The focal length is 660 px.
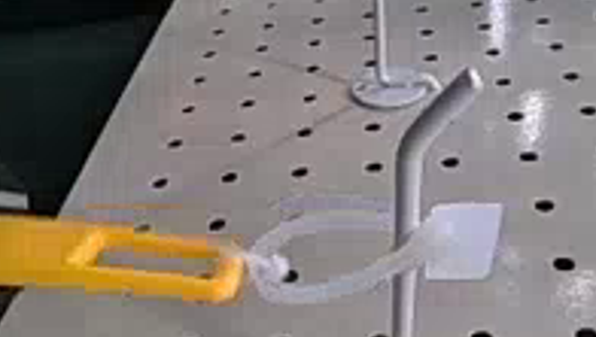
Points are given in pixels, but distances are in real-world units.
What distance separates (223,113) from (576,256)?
164mm

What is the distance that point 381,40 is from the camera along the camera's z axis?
0.28 meters

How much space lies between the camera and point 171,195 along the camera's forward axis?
25.5 cm

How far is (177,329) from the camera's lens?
197 mm

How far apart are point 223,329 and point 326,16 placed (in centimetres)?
22.6

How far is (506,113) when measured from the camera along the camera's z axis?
0.27m

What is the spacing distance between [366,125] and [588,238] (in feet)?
0.34

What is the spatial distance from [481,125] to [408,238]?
162 millimetres

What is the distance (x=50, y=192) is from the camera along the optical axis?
0.981ft

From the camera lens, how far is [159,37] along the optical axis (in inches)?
15.09

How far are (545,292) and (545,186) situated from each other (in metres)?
0.05

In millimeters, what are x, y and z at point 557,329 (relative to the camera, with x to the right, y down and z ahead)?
(72, 45, 179)

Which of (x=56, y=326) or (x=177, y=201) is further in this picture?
(x=177, y=201)

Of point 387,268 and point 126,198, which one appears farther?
point 126,198

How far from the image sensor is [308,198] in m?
0.24

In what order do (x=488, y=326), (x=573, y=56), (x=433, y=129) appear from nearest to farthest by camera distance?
1. (x=433, y=129)
2. (x=488, y=326)
3. (x=573, y=56)

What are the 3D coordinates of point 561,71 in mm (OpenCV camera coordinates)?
(115, -42, 292)

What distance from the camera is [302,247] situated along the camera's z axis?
220mm

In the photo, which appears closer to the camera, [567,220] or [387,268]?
[387,268]

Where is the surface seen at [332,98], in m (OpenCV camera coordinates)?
(0.016, -0.031, 0.299)

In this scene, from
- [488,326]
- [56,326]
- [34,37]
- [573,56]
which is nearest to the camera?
[488,326]

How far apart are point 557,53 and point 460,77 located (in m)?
0.23

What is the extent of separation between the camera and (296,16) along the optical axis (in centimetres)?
38.0
